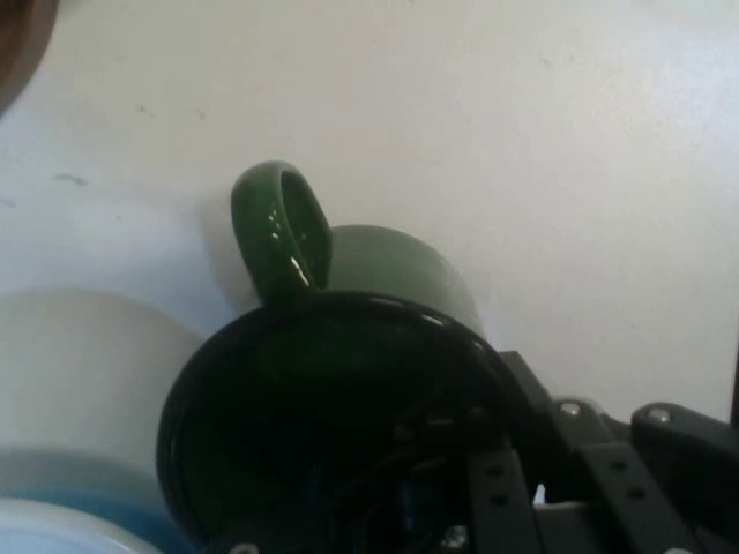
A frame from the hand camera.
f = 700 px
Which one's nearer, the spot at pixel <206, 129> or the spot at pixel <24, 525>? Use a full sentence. Out of the spot at pixel <206, 129> and the spot at pixel <24, 525>, closest to the camera is the spot at pixel <24, 525>.
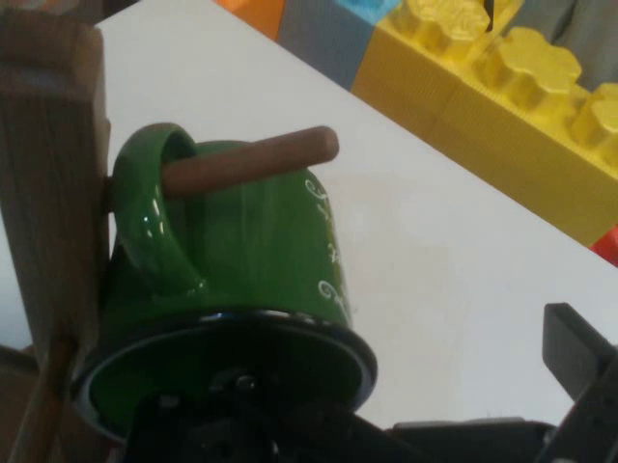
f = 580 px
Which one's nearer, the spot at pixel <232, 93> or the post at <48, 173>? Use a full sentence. Out of the spot at pixel <232, 93> and the post at <48, 173>, closest to the camera is the post at <48, 173>.
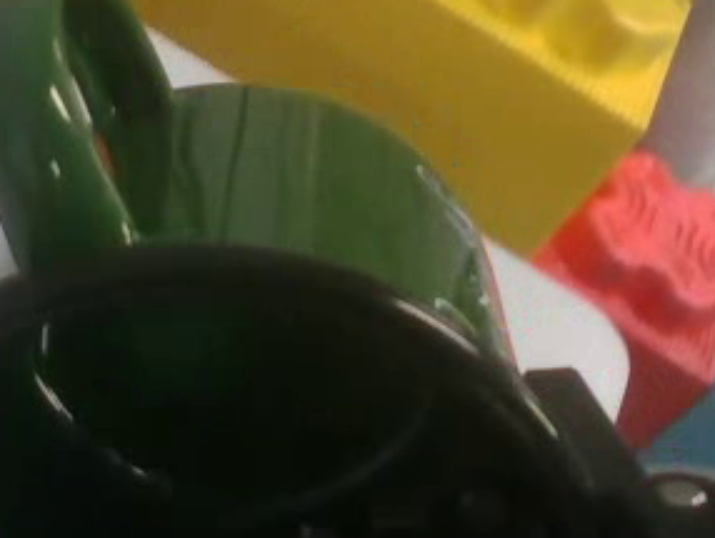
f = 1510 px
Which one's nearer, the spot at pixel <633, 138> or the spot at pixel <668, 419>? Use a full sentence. Out of the spot at pixel <633, 138> and the spot at pixel <668, 419>, closest to the camera is the spot at pixel <633, 138>.
